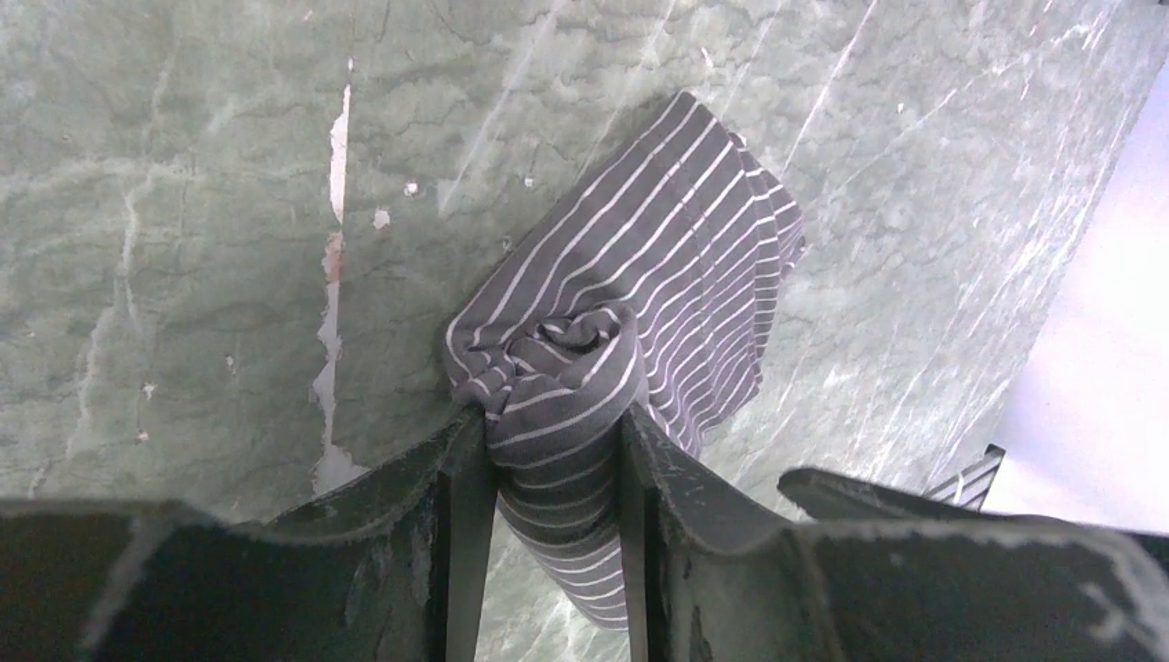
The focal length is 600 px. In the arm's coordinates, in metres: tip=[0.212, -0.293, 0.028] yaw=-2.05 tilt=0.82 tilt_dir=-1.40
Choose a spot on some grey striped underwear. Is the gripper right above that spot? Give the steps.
Grey striped underwear: at (619, 316)
Where the gripper would land: (520, 379)
Offset right in the picture: about 0.007 m
Offset up in the picture: about 0.026 m
Picture right, in the arm's axes = (cos(yaw), sin(yaw)) = (cos(-2.05), sin(-2.05)) = (-0.461, -0.887)
Picture up, in the arm's axes = (-sin(yaw), cos(yaw)) = (0.887, -0.461)
Move = offset right * picture right + offset up * picture up = 0.007 * (-0.461, -0.887) + 0.026 * (0.887, -0.461) = (0.020, -0.018) m
Goal = tip + move = (0.212, -0.293) + (0.020, -0.018) = (0.232, -0.311) m
Length of the move = sqrt(0.020^2 + (-0.018)^2) = 0.027 m
Lined up (within 0.02 m)? 0.027 >= 0.02, so no
